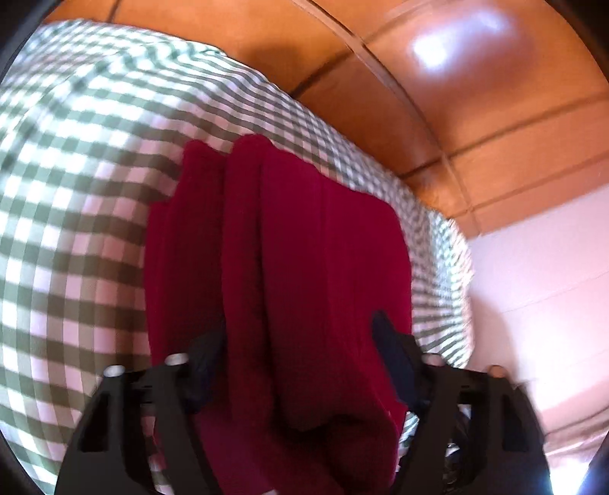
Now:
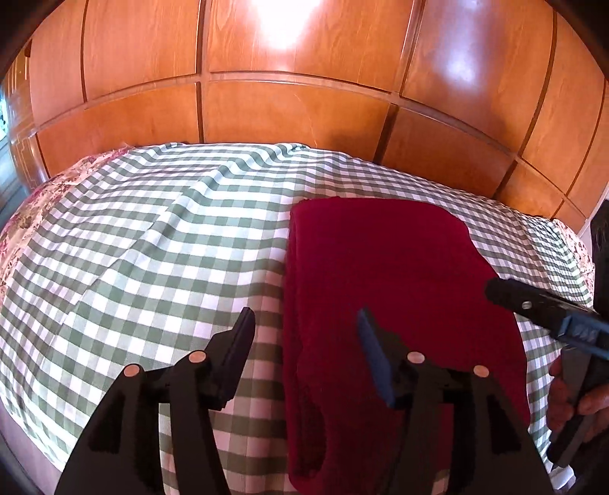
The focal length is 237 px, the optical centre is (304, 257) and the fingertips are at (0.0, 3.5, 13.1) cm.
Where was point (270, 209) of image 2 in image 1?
[134, 134]
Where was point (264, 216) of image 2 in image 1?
[123, 143]
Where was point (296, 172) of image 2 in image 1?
[190, 84]
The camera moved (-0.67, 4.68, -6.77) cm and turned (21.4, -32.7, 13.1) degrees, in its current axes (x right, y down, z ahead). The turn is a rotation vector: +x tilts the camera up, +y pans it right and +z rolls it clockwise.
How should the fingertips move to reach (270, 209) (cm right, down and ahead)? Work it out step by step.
In image 1: (134, 134)
Lens distortion: too large to triangulate
Depth by eye ≈ 27.9 cm
Right of the camera = (x − centre x) × depth ÷ focal length = (270 − 304) × 27.9 ÷ 237 = -4.0 cm
Down from the camera = (y − centre y) × depth ÷ focal length = (209 − 257) × 27.9 ÷ 237 = -5.7 cm
From the fingertips = (right, down, depth) − fingertips = (-4.0, -5.7, 27.9) − (0.0, 3.5, 13.1) = (-4.0, -9.2, 14.8) cm
Between the fingers? no
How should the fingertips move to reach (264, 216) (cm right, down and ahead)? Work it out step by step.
In image 1: (123, 143)
Lens distortion: too large to triangulate
Depth by eye ≈ 27.3 cm
Right of the camera = (x − centre x) × depth ÷ focal length = (264 − 304) × 27.3 ÷ 237 = -4.6 cm
Down from the camera = (y − centre y) × depth ÷ focal length = (216 − 257) × 27.3 ÷ 237 = -4.7 cm
From the fingertips = (right, down, depth) − fingertips = (-4.6, -4.7, 27.3) − (0.0, 3.5, 13.1) = (-4.6, -8.2, 14.2) cm
Between the fingers? no
